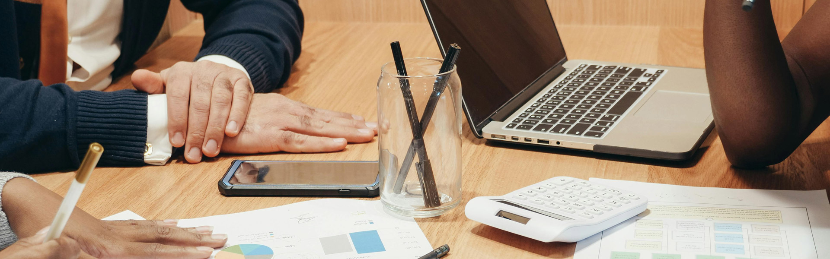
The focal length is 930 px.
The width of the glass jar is seven centimetres.
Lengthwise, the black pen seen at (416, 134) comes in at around fourteen centimetres.
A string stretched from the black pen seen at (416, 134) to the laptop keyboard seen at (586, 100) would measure thirty centimetres.
